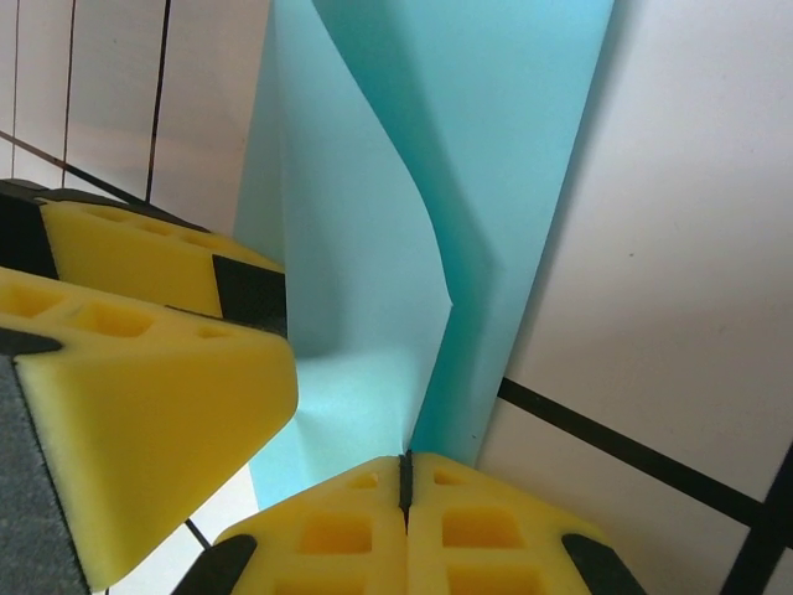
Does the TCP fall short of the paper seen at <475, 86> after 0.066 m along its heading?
Nope.

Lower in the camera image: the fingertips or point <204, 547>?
Point <204, 547> is lower in the camera image.

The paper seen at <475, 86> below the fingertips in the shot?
Nope.

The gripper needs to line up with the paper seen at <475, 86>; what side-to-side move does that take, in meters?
0.013 m right, approximately.

